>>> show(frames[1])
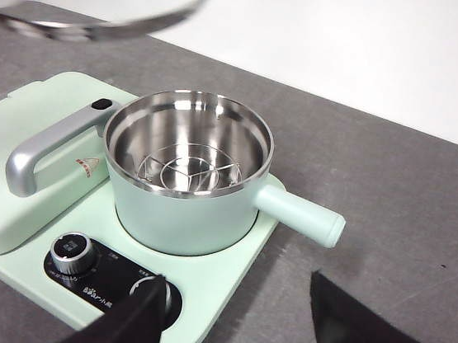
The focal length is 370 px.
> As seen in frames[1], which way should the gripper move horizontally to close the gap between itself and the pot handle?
Right.
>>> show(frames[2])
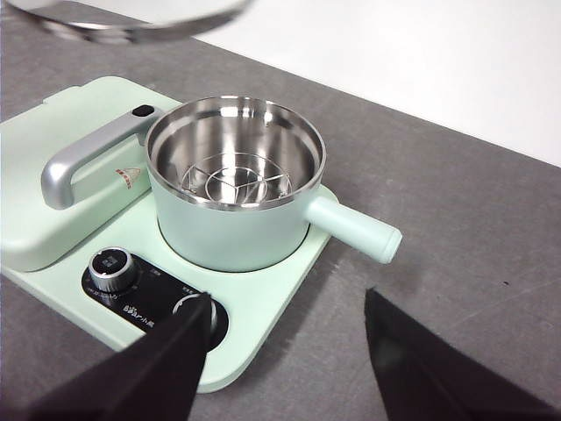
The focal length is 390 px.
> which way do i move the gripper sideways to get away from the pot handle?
Left.
